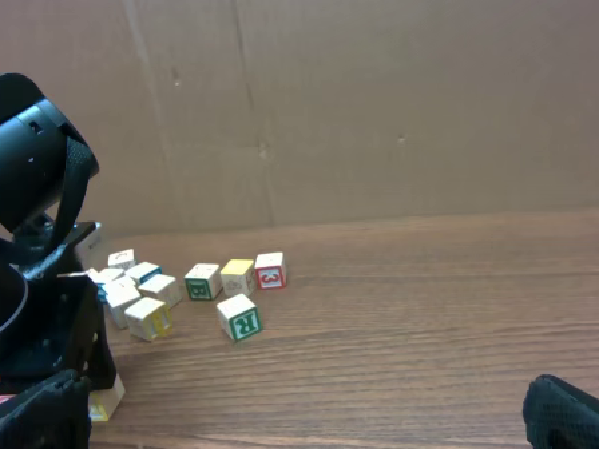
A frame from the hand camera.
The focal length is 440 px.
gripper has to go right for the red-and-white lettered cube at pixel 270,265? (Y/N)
N
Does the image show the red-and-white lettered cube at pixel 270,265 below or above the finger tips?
above
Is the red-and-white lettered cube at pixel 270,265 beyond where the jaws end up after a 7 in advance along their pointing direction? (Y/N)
Y
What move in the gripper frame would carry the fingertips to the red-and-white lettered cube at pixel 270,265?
2.2 in left / 6.2 in down / 13.9 in forward
